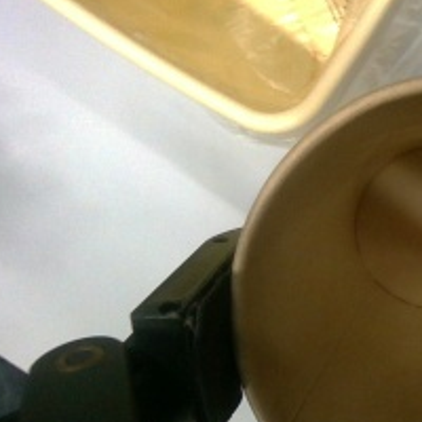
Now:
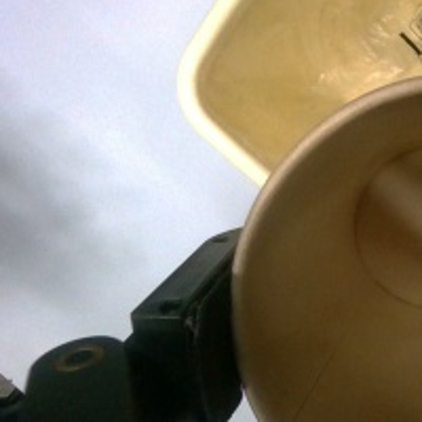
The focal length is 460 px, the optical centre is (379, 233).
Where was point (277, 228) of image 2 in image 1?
on the gripper
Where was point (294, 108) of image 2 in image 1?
[174, 1]
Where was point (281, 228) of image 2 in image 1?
on the gripper
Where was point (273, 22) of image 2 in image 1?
out of view
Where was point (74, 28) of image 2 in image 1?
out of view
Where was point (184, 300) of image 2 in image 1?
on the gripper
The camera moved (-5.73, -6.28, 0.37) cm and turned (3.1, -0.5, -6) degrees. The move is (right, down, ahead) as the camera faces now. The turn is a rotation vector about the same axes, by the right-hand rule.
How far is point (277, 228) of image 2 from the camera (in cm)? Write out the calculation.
In image 1: it moves with the camera, so can't triangulate
Estimated depth ~ 8.2 cm
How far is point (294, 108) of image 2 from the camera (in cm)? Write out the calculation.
In image 1: (174, 1)
Lens distortion: small
Without the rotation = (174, 1) rotated by (-3.1, 0.5, 6) degrees = (207, 13)
Shift in y = 13 - 108 = -95 px
Pixels from centre = 13 - 233 = -220 px
Depth = (focal length * move down - pixels from centre * move ahead) / shift = (460 * (-6.28) - (-220) * 0.37) / (-95) = (-2888.8 - (-81.4)) / (-95) = -2807.4 / (-95) = 29.6 cm
